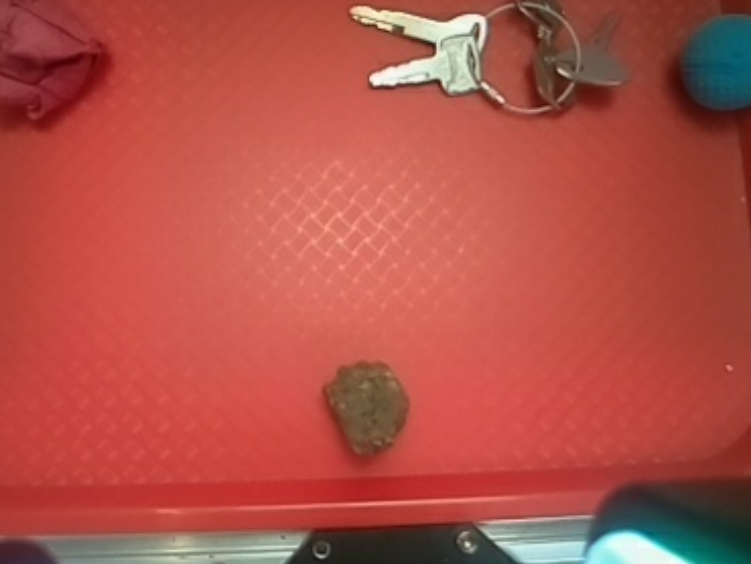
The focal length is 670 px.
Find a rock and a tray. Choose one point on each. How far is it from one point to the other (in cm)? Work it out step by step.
Rock: at (364, 404), depth: about 26.7 cm
Tray: at (335, 510), depth: about 27.4 cm
Offset in the image plane: about 4.5 cm
Depth offset = 27.4 - 26.7 = 0.7 cm
Straight-line distance = sqrt(offset in the image plane^2 + depth offset^2) = sqrt(4.5^2 + 0.7^2) = 4.6 cm
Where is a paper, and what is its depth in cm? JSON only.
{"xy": [41, 51], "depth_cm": 28.1}
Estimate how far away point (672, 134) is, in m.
0.30
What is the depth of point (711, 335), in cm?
29.5
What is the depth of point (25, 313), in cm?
29.0
